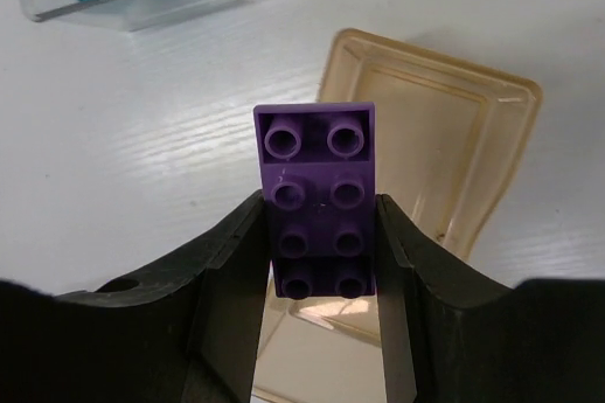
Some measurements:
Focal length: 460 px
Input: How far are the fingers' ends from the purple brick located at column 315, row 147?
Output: About 27 mm from the purple brick located at column 315, row 147.
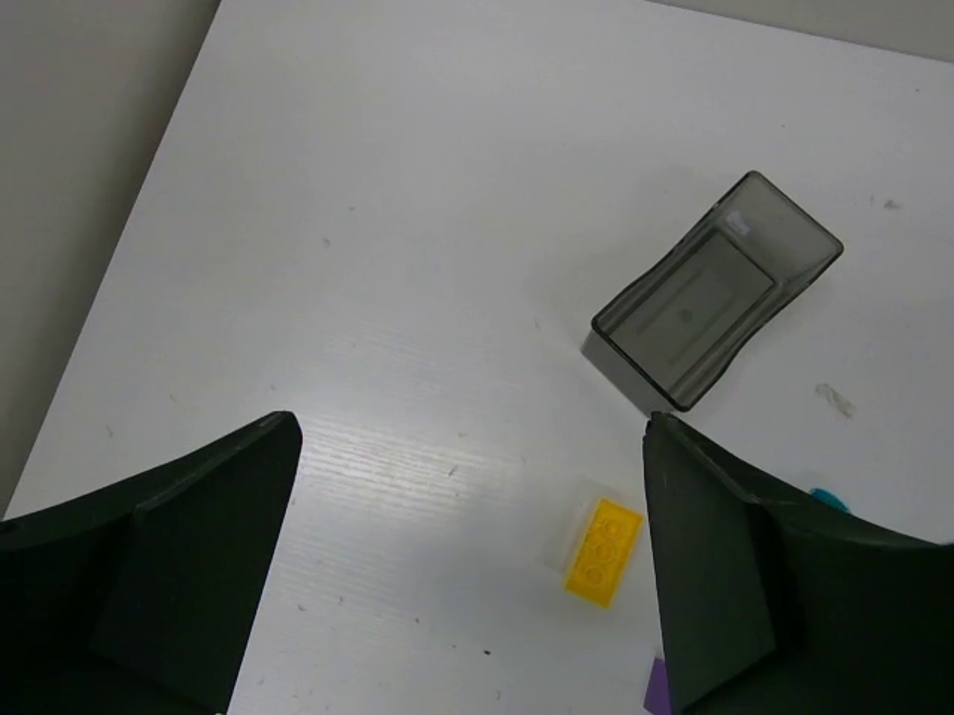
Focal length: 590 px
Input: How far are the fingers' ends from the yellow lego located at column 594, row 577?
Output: About 260 mm from the yellow lego located at column 594, row 577.
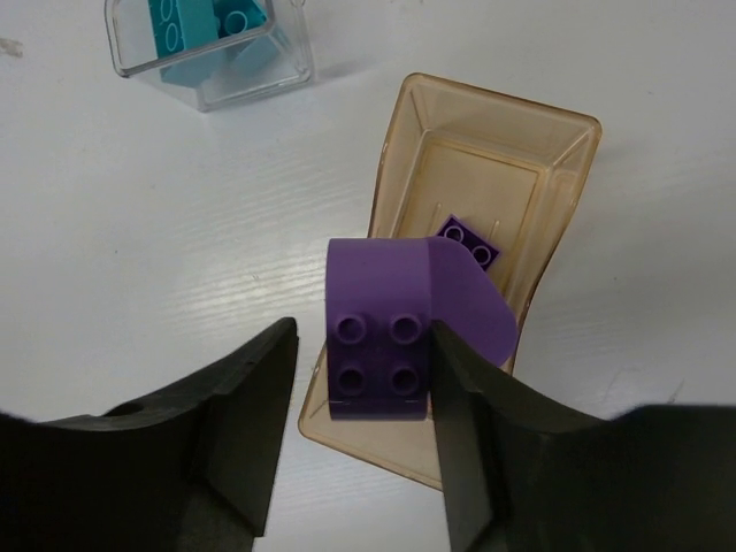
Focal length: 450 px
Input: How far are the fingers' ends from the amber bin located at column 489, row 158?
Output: About 136 mm from the amber bin located at column 489, row 158.
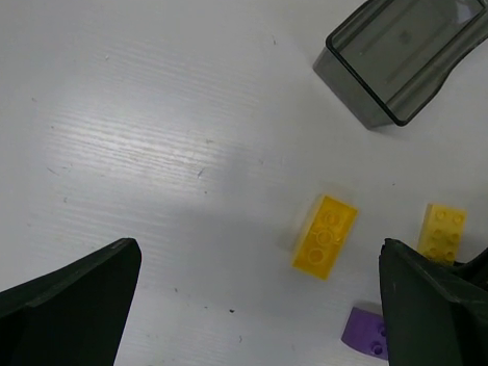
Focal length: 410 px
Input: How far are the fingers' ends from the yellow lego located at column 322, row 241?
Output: About 182 mm from the yellow lego located at column 322, row 241.
